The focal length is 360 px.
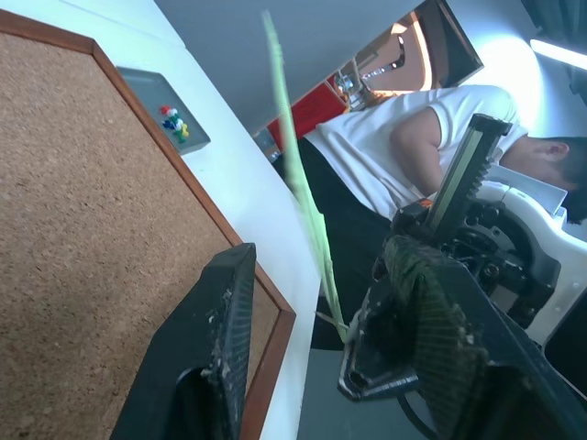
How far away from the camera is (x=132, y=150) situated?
0.842 ft

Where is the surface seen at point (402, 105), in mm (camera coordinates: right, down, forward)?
(285, -308, 937)

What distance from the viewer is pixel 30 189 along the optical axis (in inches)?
6.61

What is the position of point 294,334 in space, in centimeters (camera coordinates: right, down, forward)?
(0.2, 9.6, 31.4)

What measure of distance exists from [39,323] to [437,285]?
0.146 metres

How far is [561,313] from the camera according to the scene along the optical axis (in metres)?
0.131

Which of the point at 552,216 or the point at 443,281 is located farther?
the point at 552,216

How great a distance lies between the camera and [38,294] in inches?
5.68

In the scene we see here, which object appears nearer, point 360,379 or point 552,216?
point 360,379

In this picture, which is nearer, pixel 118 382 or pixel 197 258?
pixel 118 382

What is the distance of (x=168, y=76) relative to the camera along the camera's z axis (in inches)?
17.34

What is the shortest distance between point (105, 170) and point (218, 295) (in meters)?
0.186

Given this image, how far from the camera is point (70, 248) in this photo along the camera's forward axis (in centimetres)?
16.8

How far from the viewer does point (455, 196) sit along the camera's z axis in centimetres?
13.2

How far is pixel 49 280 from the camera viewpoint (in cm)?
15.1

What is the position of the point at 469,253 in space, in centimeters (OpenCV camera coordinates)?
(6.8, 1.2, 13.9)

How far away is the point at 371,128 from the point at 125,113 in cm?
75.9

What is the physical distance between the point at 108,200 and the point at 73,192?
0.071 feet

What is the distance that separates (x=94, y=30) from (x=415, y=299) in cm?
39.5

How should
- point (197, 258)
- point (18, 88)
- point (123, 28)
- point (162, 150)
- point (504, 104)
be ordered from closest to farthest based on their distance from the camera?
point (18, 88) < point (197, 258) < point (162, 150) < point (123, 28) < point (504, 104)

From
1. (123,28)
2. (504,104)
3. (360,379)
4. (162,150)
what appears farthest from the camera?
(504,104)

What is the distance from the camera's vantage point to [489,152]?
0.122 metres

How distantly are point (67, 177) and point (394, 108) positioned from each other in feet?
2.908
